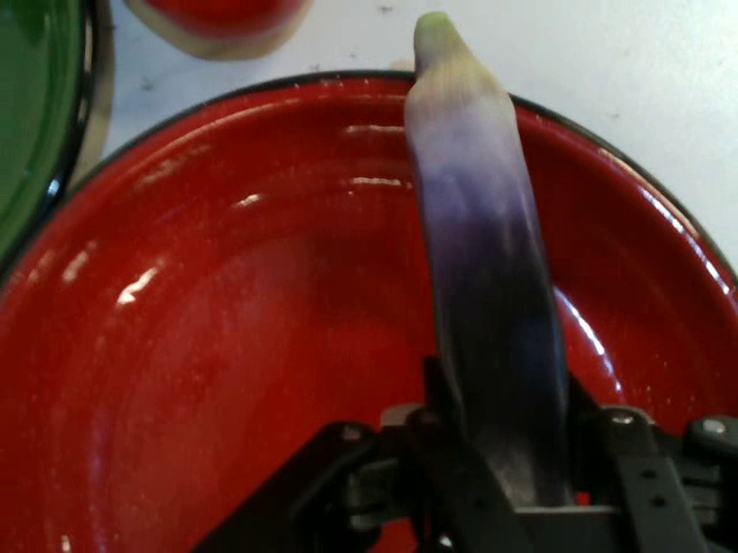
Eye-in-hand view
What distance separates the point at <315, 209> from the camera?

0.237 m

From this vantage point, how far off is the point at <270, 296>?

0.235 m

Please report the distance between the lens and the point at <60, 398>.

0.224 m

